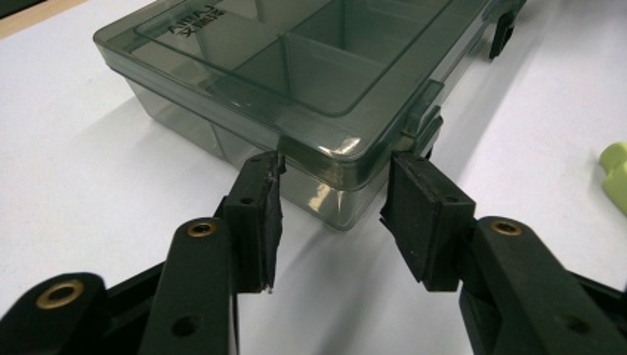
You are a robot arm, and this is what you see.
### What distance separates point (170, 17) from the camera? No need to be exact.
Approx. 15 centimeters

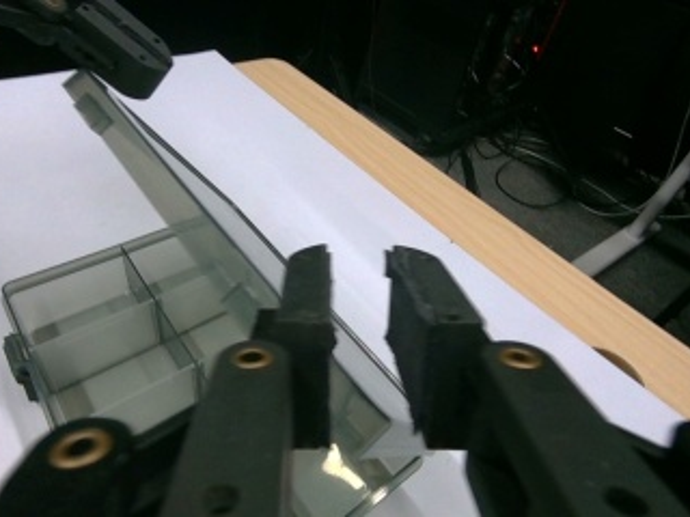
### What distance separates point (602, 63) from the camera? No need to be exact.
Approx. 166 centimeters

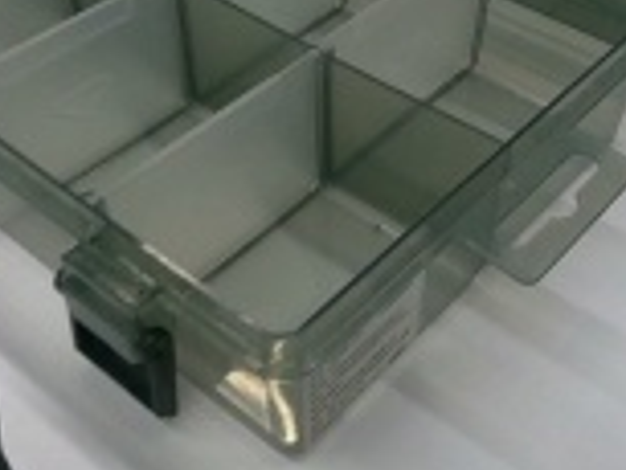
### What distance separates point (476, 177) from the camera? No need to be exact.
Approx. 16 centimeters

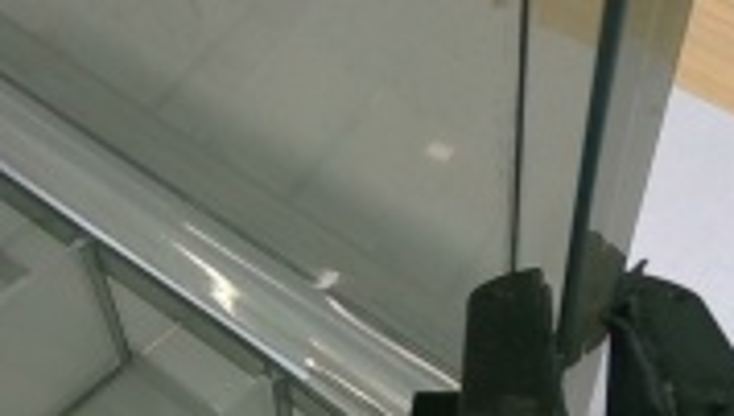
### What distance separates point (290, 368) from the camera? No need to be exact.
Approx. 16 centimeters

